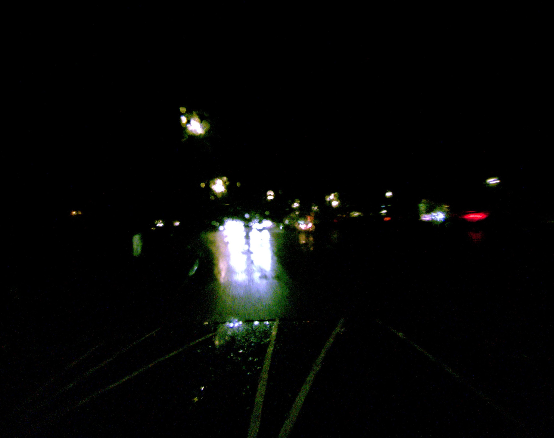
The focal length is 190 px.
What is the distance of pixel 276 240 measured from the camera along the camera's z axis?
48.3 feet

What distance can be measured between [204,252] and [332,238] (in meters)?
8.71

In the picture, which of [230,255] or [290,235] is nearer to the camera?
[230,255]

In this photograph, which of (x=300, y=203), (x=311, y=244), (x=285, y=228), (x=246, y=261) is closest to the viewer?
(x=246, y=261)

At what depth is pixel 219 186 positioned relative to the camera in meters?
45.8

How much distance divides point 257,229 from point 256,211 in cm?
3526

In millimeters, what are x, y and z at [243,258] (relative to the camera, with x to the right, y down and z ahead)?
(-1534, 1675, 8680)

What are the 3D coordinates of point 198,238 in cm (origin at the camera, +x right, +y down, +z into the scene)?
(-832, 186, 2035)

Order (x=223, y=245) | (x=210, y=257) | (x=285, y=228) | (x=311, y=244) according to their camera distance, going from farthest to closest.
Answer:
(x=285, y=228)
(x=223, y=245)
(x=311, y=244)
(x=210, y=257)

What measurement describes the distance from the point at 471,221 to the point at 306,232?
13643mm

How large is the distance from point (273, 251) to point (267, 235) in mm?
9517

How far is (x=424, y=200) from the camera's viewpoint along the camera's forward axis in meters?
6.50

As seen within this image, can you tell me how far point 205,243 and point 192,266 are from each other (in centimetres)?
913

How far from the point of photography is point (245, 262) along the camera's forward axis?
802 cm

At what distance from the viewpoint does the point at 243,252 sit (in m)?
10.6

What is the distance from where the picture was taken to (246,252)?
1055 cm

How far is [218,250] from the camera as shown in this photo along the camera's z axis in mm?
11520

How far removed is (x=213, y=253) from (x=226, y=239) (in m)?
7.60

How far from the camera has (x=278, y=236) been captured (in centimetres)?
1783

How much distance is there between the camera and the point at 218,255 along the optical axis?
975cm

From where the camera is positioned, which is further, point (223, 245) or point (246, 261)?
point (223, 245)

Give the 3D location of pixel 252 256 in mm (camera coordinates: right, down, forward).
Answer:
(-1235, 1690, 9369)

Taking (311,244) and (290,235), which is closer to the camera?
(311,244)
